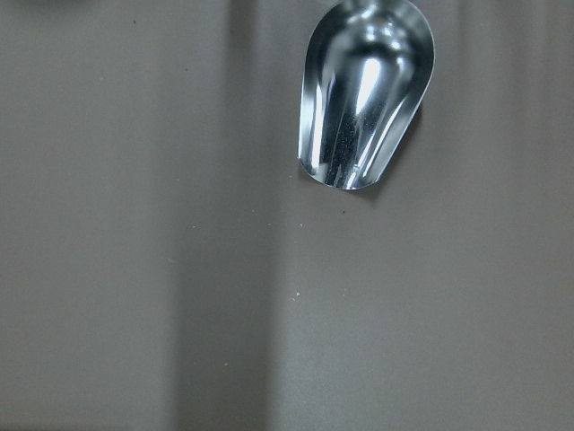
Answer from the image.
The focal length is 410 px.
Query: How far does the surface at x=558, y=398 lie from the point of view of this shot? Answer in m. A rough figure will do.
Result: 0.34m
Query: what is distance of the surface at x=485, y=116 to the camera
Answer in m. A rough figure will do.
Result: 0.34m
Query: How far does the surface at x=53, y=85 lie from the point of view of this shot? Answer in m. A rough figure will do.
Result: 0.38m
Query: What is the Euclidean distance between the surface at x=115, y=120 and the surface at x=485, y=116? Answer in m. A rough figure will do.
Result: 0.32m
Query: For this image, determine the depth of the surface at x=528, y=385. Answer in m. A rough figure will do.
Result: 0.34m
